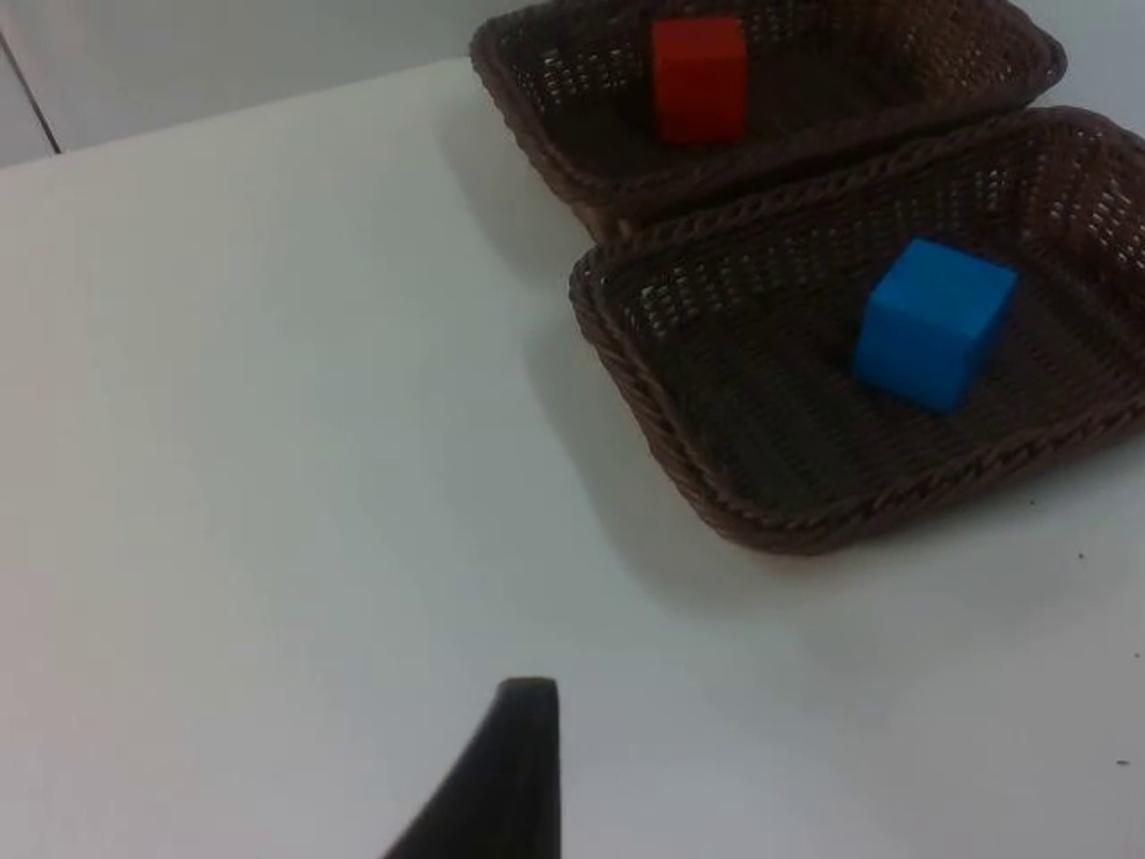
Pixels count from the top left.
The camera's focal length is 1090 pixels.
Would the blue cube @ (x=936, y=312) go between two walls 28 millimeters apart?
nope
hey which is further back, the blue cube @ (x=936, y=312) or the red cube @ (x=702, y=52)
the red cube
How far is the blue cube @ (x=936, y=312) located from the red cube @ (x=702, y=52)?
220 millimeters
